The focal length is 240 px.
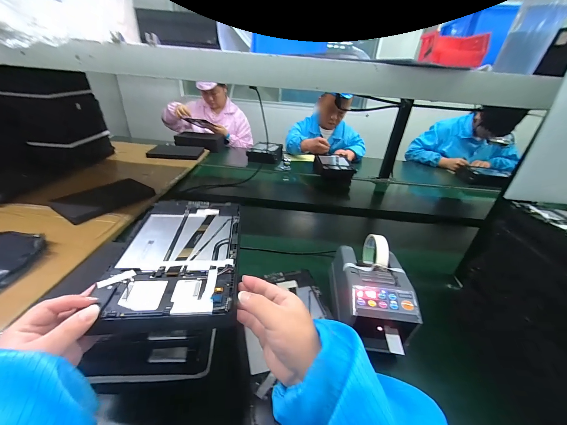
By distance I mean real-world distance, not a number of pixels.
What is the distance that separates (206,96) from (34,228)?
111.1cm

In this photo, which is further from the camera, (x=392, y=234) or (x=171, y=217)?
(x=392, y=234)

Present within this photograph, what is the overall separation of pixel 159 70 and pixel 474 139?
5.774 feet

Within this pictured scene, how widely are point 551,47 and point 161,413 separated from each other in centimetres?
98.0

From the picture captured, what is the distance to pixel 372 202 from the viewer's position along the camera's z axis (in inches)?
50.06

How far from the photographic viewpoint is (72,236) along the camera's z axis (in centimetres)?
61.3

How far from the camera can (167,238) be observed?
35.0 cm

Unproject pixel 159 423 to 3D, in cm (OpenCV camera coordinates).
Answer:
(-20.0, 34.0, 39.1)

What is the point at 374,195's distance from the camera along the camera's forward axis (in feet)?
4.11

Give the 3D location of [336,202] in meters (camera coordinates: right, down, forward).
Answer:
(0.293, -0.055, 1.331)

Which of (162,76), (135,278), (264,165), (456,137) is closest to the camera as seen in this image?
(135,278)

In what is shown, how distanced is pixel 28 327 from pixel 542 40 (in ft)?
2.88

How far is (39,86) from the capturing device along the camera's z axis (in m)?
0.85

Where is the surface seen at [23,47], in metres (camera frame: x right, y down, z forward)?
(-0.444, -0.283, 0.415)

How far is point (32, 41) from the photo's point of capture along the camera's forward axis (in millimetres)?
408

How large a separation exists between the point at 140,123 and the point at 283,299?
2580 mm

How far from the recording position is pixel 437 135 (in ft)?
4.89

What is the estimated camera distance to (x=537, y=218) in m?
0.39

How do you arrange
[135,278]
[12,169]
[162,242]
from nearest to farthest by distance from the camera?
[135,278] < [162,242] < [12,169]

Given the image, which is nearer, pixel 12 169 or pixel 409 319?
pixel 409 319

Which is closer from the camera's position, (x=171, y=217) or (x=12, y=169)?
(x=171, y=217)

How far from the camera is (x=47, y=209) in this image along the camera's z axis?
702 mm

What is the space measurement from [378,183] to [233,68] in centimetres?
97.4
